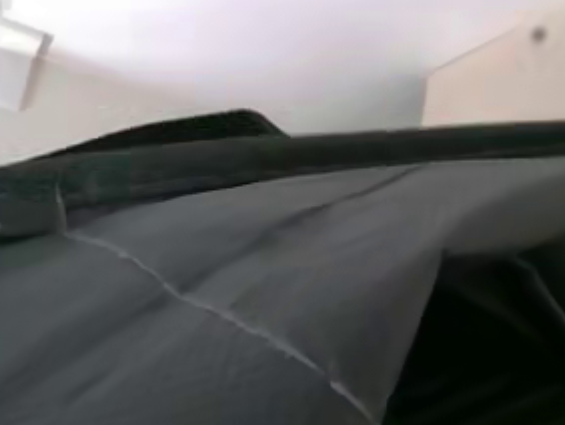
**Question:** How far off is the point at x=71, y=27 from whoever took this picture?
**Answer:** Depth: 0.840 metres.

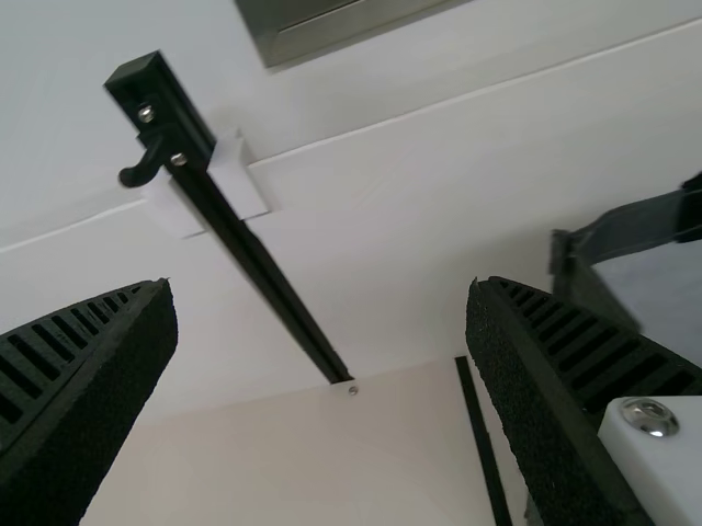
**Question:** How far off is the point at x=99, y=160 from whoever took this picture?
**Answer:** Depth: 0.548 metres.

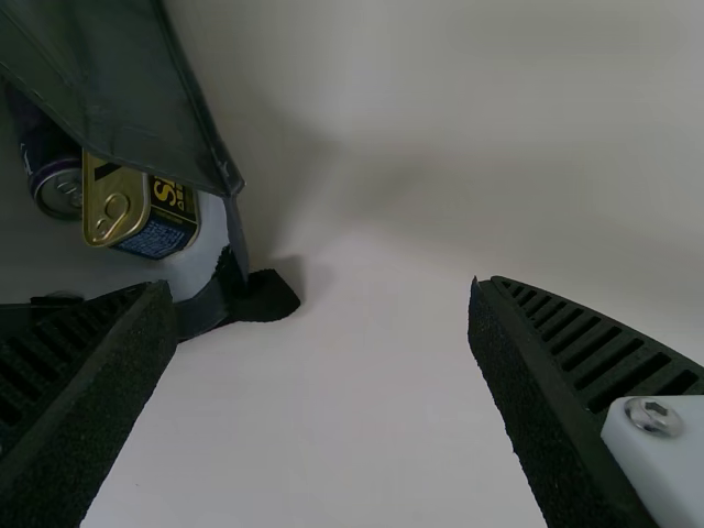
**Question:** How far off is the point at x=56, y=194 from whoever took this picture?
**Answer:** Depth: 0.314 metres.

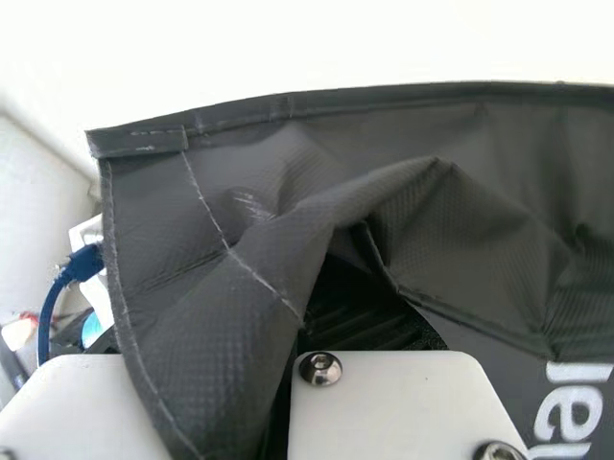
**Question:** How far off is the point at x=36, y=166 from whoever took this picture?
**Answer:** Depth: 0.930 metres.

